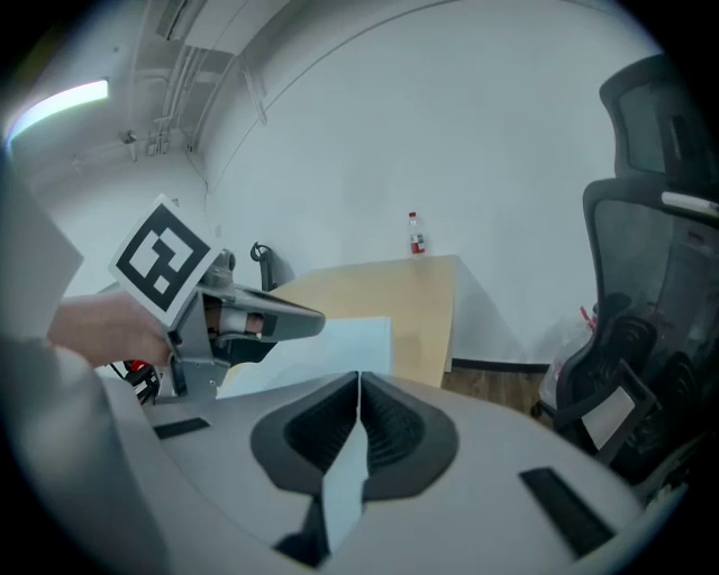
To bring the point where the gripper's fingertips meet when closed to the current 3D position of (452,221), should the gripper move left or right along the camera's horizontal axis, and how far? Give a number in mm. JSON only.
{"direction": "right", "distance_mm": 429}

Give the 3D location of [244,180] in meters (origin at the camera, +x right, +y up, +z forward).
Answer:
(-1.159, 1.057, 1.315)

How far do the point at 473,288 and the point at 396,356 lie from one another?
0.71 meters

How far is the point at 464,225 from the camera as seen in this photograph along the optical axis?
0.69 metres

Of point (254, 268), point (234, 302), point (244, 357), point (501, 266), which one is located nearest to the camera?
point (234, 302)

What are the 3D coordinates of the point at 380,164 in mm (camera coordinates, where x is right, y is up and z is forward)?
(95, 623, 750)

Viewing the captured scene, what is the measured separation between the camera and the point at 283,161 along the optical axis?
1.01 m

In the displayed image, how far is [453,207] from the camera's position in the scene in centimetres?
67.9

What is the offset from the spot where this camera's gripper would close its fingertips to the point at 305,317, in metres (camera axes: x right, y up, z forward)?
(-0.050, 0.023, 0.057)

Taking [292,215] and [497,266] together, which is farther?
[292,215]

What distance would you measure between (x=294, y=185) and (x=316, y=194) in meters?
0.22

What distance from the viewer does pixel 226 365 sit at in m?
0.12

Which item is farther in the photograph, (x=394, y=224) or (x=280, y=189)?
(x=280, y=189)

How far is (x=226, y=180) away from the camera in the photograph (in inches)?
58.17

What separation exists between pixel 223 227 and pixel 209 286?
266.9cm

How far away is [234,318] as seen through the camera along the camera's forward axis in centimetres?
11.8

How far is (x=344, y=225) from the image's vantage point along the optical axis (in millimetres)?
1001

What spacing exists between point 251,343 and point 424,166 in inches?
35.22

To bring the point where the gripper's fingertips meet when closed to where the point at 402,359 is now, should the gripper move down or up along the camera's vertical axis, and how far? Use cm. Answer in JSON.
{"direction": "down", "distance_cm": 7.7}

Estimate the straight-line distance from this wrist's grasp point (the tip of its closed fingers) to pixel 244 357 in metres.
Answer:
0.14

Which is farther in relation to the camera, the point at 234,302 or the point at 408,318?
the point at 408,318

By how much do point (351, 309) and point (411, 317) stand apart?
19.9cm

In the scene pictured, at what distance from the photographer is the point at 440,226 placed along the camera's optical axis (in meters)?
0.74

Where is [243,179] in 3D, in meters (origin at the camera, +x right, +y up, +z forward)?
(-1.179, 1.076, 1.317)

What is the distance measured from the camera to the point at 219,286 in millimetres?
117

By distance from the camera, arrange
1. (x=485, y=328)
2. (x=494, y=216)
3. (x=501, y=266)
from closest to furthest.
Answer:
(x=494, y=216) < (x=501, y=266) < (x=485, y=328)

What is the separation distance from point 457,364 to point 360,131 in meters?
1.53
